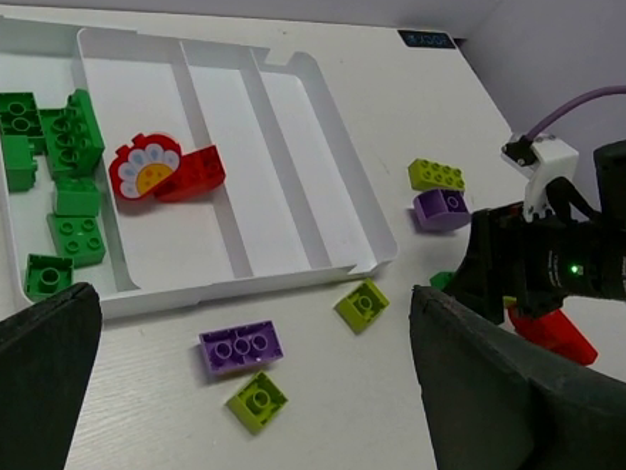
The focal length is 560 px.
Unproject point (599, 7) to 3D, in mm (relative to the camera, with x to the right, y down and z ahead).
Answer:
(382, -303, 768)

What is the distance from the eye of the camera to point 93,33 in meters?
0.495

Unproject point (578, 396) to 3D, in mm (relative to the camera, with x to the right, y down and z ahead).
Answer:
(35, 22, 77)

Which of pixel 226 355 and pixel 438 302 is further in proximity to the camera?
pixel 226 355

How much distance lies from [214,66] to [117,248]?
260mm

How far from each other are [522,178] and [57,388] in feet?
2.466

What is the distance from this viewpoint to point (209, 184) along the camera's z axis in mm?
484

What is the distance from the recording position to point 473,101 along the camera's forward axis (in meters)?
0.817

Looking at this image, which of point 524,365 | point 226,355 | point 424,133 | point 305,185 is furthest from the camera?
point 424,133

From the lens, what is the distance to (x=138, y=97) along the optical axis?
52.6cm

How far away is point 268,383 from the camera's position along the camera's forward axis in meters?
0.430

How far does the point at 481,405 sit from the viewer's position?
0.099m

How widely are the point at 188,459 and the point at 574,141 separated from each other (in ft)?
2.281

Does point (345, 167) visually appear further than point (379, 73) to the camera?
No

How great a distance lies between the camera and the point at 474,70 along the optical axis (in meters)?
0.931

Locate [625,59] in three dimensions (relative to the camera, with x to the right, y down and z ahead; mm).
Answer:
(407, -230, 754)

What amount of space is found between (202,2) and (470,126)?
391mm

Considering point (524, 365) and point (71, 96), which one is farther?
point (71, 96)

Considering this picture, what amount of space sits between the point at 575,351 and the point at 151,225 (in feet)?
1.503

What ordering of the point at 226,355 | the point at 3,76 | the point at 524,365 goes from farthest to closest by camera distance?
the point at 3,76
the point at 226,355
the point at 524,365

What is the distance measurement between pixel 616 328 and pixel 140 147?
1.985ft

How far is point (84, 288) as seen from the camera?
137mm

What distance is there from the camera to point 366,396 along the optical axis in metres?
0.490
